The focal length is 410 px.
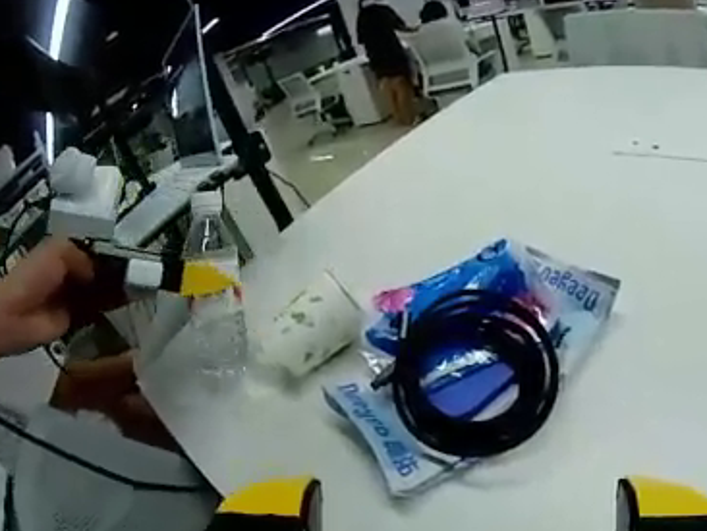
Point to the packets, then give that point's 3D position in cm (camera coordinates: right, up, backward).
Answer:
[582,294], at (16.3, -1.9, -26.0)

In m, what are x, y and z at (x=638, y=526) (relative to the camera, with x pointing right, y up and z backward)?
(0.061, -0.060, -0.061)

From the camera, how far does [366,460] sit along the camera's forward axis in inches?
10.17

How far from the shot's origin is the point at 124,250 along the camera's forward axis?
312mm

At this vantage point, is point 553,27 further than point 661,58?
Yes

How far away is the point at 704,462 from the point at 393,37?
372.8cm

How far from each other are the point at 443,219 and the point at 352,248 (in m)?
0.118

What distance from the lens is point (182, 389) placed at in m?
0.433

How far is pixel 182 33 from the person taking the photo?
1.811ft

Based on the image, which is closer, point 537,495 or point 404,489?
point 537,495

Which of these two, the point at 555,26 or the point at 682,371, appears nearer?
the point at 682,371

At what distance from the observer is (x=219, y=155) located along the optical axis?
0.559 m

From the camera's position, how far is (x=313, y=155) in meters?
4.218

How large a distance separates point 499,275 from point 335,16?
231.53 inches

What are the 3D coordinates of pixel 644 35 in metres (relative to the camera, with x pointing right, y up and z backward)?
(0.749, 0.685, -0.794)

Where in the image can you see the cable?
[474, 367]

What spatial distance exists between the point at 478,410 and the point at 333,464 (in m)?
0.111

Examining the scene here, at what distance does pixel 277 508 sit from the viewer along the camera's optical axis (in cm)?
8.9

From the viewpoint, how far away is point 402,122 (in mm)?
3739

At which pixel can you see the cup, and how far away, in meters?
(308, 325), 0.330 meters
